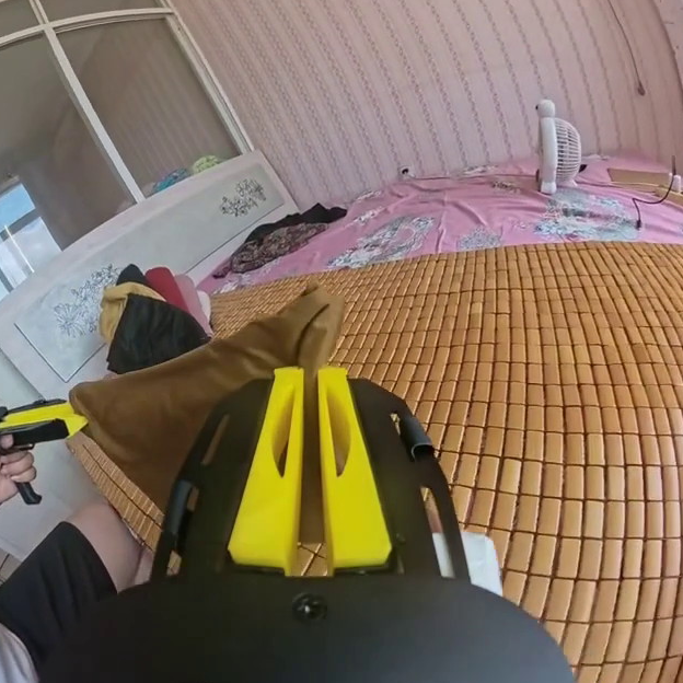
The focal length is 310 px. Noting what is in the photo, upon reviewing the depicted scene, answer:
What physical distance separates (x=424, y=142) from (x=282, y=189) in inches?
35.80

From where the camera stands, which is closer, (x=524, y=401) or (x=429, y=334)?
(x=524, y=401)

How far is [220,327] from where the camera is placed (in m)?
0.863

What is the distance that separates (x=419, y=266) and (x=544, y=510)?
1.869 ft

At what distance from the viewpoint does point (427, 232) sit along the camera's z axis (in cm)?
85.2

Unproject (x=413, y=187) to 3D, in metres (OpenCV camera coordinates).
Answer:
(0.346, -0.724, 1.341)

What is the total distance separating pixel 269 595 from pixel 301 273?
0.965 m

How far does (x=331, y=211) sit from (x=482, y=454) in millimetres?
1388

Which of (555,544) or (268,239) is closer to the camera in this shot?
(555,544)

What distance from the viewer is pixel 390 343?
1.710ft

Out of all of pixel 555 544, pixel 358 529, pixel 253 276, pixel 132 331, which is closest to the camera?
pixel 358 529

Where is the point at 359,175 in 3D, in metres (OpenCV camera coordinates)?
(0.118, -0.961, 1.649)

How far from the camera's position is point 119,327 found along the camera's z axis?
0.676 m

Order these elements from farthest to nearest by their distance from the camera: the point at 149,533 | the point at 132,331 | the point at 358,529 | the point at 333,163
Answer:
the point at 333,163, the point at 132,331, the point at 149,533, the point at 358,529

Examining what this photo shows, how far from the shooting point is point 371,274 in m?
0.769

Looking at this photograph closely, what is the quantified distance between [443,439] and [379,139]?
1.654m

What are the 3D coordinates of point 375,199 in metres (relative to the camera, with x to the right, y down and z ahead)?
(0.176, -0.690, 1.415)

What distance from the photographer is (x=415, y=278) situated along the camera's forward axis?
658mm

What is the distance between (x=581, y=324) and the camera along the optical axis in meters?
0.385

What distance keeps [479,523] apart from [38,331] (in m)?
1.361

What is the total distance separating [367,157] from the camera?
156.1cm

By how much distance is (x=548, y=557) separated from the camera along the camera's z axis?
0.633 ft

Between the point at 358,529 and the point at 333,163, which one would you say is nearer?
the point at 358,529
